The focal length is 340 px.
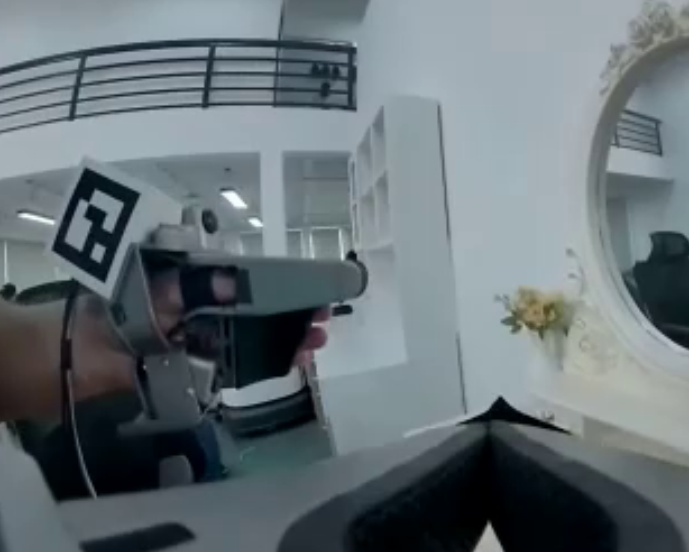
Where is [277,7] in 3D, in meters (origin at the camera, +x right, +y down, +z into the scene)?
(-1.151, -3.402, 3.998)

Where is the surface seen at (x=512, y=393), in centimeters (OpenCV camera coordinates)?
(52.3, 40.1, 98.6)

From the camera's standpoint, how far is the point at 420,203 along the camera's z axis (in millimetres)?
1421

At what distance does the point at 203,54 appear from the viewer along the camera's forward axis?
362.4 cm

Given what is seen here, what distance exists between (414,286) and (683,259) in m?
1.06

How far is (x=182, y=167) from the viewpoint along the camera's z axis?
3586mm

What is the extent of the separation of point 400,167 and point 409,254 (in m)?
0.38

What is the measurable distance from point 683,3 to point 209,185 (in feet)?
14.56

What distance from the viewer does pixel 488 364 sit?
1.16m

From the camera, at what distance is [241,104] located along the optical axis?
3.41m

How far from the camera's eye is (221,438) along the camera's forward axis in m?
2.48

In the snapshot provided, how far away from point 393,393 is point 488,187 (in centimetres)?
91.4

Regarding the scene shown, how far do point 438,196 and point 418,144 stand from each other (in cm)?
24.8

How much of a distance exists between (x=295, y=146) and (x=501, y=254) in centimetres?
295.0

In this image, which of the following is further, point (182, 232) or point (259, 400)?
point (259, 400)

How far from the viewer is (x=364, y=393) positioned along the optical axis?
1.38m

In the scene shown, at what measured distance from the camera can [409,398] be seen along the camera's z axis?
1402mm

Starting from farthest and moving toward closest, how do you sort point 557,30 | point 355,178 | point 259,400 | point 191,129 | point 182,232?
point 191,129, point 259,400, point 355,178, point 557,30, point 182,232

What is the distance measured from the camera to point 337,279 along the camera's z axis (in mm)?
217

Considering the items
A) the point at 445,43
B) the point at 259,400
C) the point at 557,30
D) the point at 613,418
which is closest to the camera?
the point at 613,418

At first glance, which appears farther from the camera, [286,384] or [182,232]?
[286,384]

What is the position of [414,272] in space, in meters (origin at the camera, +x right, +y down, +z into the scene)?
(0.285, -0.013, 1.416)

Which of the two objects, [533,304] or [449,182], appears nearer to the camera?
[533,304]
